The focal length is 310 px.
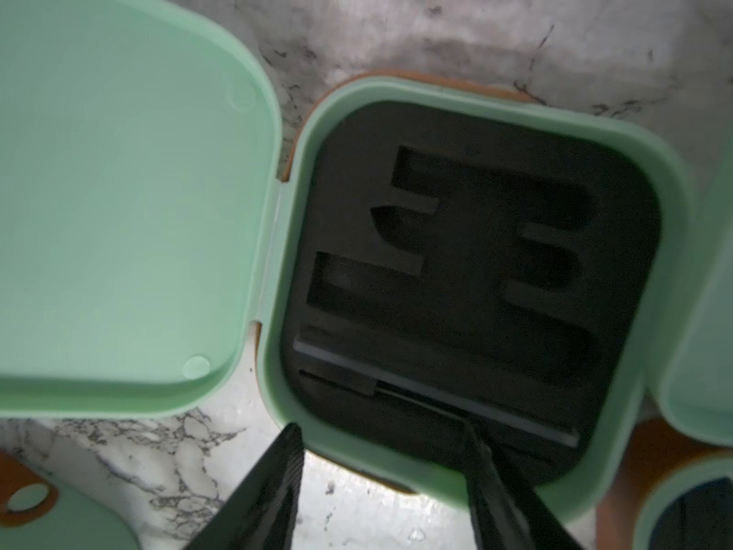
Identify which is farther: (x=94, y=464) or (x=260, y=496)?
(x=94, y=464)

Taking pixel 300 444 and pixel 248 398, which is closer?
pixel 300 444

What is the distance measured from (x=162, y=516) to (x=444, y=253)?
0.162m

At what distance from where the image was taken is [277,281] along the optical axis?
0.094m

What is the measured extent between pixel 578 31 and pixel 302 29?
0.090 meters

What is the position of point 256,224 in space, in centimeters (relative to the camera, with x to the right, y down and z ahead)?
(-3.6, -1.6, 10.4)

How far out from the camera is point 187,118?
9.8cm

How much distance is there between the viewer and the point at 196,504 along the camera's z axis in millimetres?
139

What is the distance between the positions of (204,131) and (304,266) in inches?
2.03

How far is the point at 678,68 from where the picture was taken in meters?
0.083

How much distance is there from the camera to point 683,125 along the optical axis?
84 mm

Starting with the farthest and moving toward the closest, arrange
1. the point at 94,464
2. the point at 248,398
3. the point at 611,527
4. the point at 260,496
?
the point at 94,464
the point at 248,398
the point at 611,527
the point at 260,496

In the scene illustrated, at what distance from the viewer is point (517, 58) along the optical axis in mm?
93

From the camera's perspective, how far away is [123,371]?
11.5 cm

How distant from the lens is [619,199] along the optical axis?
0.074 meters

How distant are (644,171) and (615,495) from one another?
87 millimetres

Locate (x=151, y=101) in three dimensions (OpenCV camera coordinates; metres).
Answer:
(-0.065, -0.049, 0.096)

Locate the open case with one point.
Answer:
[432,92]
